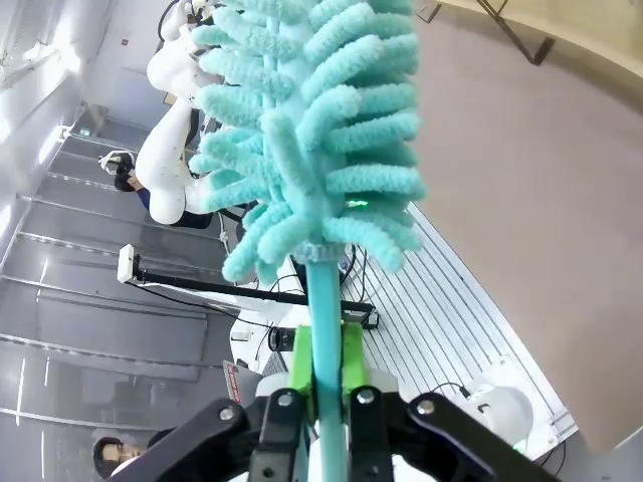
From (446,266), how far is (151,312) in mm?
3530

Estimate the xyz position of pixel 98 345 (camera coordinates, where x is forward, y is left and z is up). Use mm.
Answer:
(3007, 2178, -956)

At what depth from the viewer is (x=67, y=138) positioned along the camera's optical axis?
424.1 centimetres

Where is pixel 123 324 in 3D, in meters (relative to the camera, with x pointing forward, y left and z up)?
(3.265, 2.018, -0.779)

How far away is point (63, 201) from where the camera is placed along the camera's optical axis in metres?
3.671

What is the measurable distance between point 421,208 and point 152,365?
10.953 ft

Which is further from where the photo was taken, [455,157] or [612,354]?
[455,157]

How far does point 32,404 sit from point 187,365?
5.453ft

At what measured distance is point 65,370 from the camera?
2.655 metres

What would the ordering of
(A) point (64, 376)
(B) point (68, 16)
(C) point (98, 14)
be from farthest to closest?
(C) point (98, 14) → (B) point (68, 16) → (A) point (64, 376)

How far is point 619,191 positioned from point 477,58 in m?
0.430

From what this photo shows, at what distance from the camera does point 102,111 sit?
4816 millimetres

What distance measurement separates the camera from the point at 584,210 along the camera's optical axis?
47.7cm

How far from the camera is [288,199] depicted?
97 millimetres

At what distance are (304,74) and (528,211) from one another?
1.949ft

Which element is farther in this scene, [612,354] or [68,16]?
[68,16]

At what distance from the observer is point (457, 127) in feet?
2.327

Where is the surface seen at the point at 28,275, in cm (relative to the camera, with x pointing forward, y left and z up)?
(290.7, 305.3, -28.5)

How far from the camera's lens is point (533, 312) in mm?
527

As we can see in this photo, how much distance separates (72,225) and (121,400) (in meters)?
2.122

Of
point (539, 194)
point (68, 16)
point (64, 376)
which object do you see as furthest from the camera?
point (68, 16)

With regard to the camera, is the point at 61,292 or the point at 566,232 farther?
the point at 61,292

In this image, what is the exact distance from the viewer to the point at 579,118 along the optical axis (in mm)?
488
